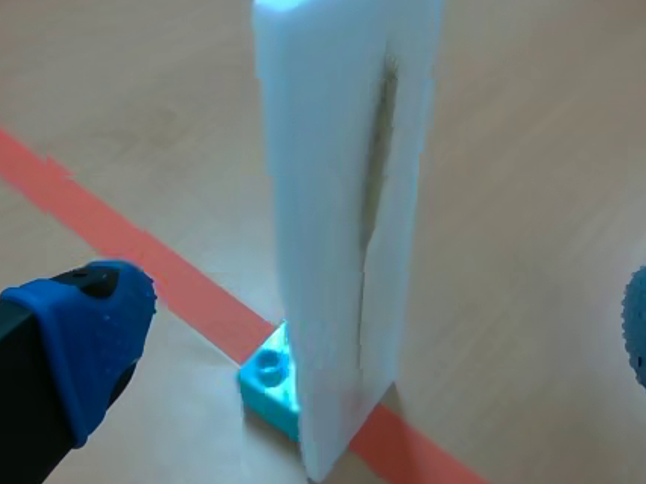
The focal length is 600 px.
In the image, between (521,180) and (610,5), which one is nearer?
(521,180)

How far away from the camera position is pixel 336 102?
9.6cm

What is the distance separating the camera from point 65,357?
8.9 cm

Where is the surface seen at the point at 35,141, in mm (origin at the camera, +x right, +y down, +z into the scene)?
(-135, -47, 284)

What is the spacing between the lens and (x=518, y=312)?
0.219m

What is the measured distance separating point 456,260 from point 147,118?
16.6 cm

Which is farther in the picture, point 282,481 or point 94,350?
point 282,481

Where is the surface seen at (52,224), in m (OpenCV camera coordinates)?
(-0.111, -0.007, 0.248)

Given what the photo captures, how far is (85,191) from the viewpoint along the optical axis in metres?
0.261

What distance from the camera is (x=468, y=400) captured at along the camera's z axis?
0.639 ft

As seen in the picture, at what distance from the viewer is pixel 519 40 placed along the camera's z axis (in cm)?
35.2

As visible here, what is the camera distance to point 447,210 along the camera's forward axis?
25.5 centimetres

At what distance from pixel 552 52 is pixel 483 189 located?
0.133 metres

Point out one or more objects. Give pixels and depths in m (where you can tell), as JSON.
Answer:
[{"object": "slender brown leaf", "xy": [378, 164]}, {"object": "small blue brick", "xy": [273, 381], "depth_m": 0.179}, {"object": "card", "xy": [345, 188]}]

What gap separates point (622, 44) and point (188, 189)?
271 millimetres

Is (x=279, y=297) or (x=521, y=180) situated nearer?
(x=279, y=297)

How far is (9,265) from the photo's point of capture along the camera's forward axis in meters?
0.233

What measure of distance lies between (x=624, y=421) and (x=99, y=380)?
0.168m
